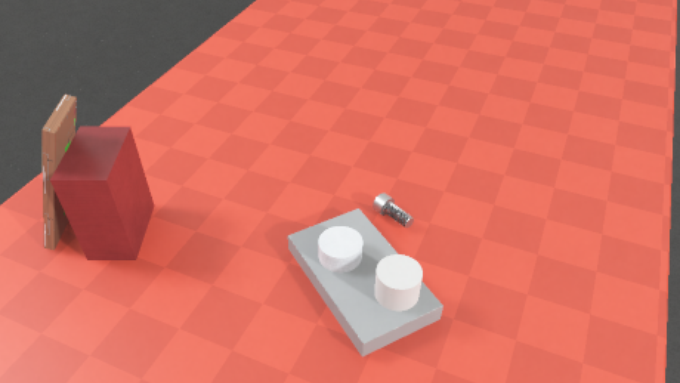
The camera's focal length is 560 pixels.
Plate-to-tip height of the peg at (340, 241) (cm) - 1.8 cm
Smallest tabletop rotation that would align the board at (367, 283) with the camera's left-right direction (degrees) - 60°
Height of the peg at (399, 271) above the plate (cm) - 2.6 cm
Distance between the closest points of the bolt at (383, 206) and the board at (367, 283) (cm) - 1.8 cm
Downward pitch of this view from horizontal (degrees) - 41°
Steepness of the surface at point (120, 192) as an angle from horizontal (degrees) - 90°
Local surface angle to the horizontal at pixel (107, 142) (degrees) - 0°
